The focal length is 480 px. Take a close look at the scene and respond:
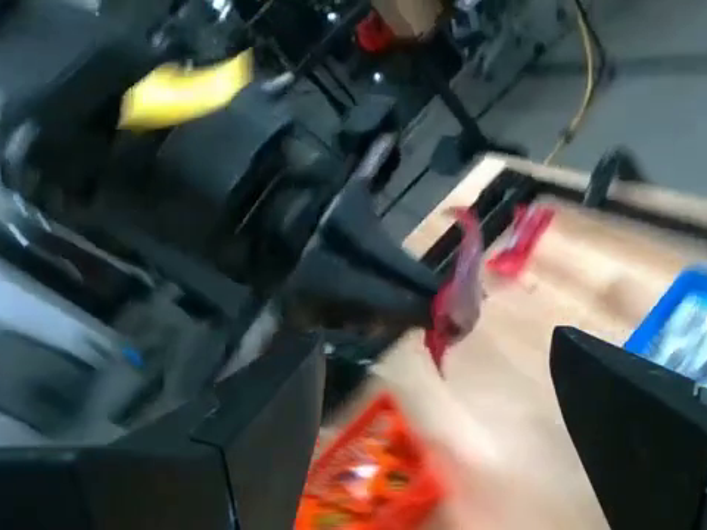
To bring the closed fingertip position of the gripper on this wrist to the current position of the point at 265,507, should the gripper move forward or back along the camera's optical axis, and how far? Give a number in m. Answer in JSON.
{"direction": "back", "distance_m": 0.034}

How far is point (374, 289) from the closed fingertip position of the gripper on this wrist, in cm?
11.5

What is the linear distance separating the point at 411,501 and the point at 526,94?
2816 millimetres

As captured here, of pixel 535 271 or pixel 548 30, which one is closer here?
pixel 535 271

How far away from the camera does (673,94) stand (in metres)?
1.838

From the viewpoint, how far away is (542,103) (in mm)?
2555

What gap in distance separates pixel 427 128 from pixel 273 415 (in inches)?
137.80

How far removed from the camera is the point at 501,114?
111.05 inches

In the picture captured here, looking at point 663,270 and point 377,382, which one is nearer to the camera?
point 663,270

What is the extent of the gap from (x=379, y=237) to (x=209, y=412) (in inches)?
6.62

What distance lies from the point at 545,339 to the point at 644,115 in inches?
74.94

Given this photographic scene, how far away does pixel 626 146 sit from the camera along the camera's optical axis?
1.848m

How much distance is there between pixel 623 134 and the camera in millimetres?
1903

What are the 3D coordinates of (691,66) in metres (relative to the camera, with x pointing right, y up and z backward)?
(1.431, 0.842, -1.879)

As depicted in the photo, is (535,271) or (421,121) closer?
(535,271)

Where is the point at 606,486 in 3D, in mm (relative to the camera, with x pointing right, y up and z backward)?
(45, -39, -80)

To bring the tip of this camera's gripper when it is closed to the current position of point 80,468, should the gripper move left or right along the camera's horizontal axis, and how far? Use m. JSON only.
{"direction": "left", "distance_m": 0.042}

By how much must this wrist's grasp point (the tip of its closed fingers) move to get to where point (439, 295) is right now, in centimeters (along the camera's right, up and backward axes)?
(1.9, 0.5, -11.2)

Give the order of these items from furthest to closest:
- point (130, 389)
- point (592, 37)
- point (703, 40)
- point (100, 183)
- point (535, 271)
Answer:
point (592, 37), point (703, 40), point (130, 389), point (535, 271), point (100, 183)

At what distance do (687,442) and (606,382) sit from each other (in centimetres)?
2.0

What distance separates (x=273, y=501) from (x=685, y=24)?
283.4 centimetres

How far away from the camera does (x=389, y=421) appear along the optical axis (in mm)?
464

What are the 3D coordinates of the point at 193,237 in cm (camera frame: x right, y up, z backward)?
(-7.5, 1.3, -23.5)

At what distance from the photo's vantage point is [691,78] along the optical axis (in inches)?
72.13

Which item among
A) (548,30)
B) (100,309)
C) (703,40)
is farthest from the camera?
(100,309)

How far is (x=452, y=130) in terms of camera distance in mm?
3039

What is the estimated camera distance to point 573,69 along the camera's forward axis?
2551 mm
